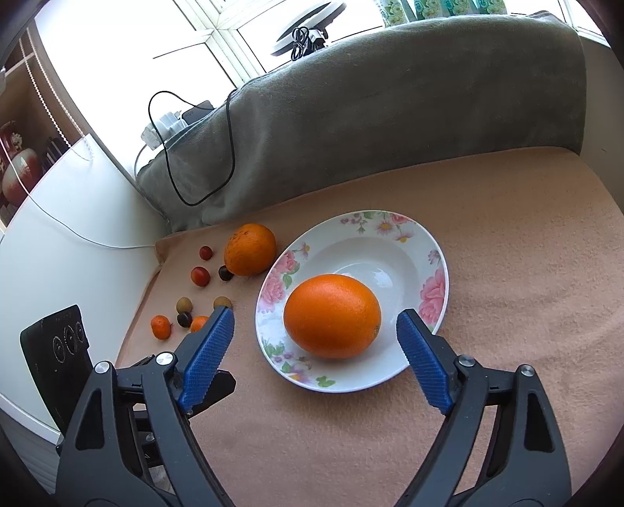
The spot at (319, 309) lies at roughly 16 centimeters from the camera.
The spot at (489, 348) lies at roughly 13 centimeters from the camera.
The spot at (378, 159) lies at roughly 29 centimeters from the camera.
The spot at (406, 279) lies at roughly 20 centimeters from the camera.
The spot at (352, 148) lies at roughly 28 centimeters from the camera.
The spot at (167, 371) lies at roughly 6 centimeters from the camera.
